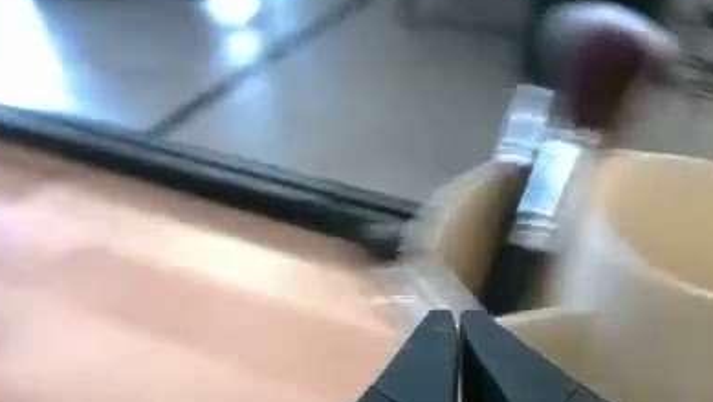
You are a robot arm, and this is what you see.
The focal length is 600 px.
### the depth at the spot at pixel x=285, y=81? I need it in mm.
It's 2408 mm away.

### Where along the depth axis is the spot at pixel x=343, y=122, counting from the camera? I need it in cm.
It's roughly 215.1 cm from the lens.

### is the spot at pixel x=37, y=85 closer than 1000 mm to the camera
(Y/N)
N

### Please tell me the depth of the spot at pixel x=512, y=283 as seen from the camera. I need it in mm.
187 mm or so.

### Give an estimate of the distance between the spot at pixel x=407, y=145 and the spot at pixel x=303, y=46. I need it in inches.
Somewhere around 35.9 in.

